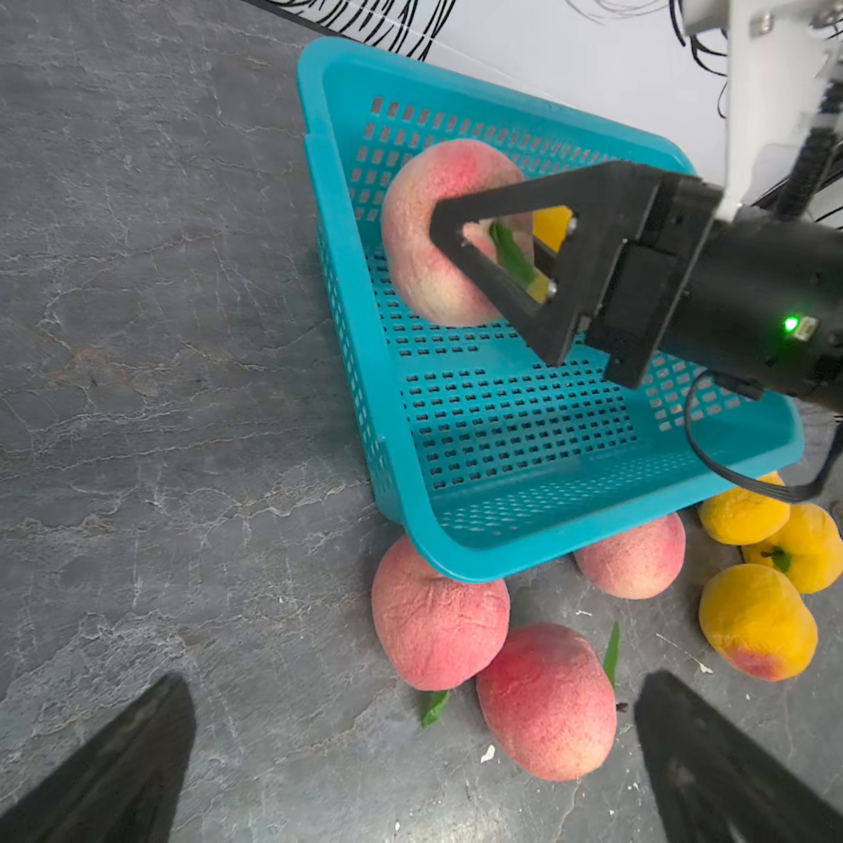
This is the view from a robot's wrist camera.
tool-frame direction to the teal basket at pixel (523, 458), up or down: down
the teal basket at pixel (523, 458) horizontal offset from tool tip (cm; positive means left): -8
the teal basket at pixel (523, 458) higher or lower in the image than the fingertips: higher
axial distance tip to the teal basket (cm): 25
